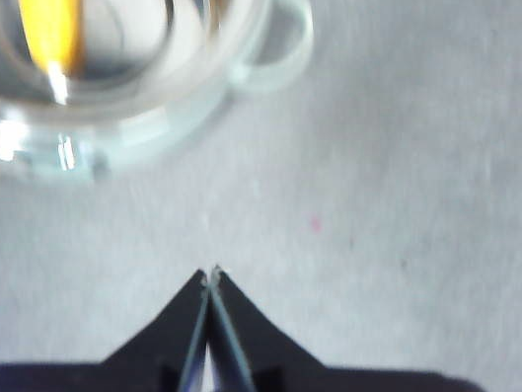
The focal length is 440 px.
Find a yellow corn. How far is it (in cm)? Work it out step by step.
Pixel: (49, 8)
Edge pixels: (22, 16), (80, 16)
Size in the image = 80 - 22 = 58 px
Actual size ≈ 3.7 cm
Distance = focal length · actual size / size in the image = 440 · 3.7 / 58 = 28.1 cm
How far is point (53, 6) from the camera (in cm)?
29.0
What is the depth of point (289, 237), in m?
0.391
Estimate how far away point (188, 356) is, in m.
0.083
